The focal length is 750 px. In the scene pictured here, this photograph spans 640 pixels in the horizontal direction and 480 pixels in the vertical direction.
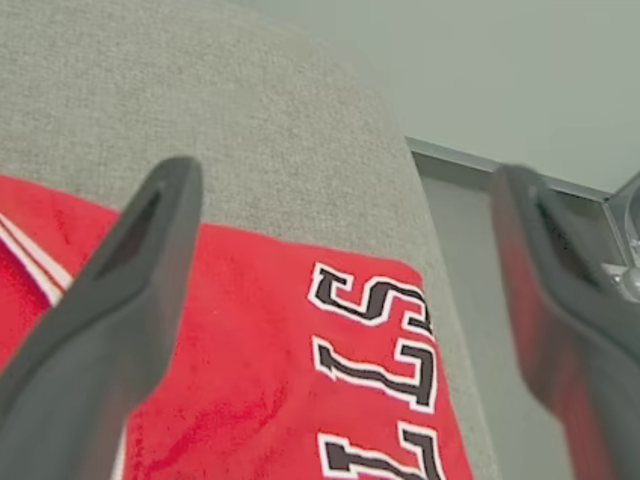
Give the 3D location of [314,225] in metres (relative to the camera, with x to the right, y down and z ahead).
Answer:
(-0.002, -0.007, 0.302)

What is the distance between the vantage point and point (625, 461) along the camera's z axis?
69mm

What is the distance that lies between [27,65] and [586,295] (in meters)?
0.25

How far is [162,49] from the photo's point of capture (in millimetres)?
313

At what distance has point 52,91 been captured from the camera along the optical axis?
0.900 feet

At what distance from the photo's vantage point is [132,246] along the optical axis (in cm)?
9.3

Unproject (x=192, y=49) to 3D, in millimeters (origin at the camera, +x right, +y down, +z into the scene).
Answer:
(-57, -85, 323)

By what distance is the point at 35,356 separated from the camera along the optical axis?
78mm

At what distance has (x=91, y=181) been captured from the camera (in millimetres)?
262

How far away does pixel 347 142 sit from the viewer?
1.116ft

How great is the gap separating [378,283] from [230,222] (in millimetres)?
61

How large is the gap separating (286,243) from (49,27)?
0.426ft

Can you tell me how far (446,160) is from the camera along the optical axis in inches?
33.94

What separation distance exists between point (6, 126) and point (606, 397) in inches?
9.28

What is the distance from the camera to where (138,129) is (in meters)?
0.28

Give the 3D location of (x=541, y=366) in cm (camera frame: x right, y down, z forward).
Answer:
(2.5, 1.4, 8.7)
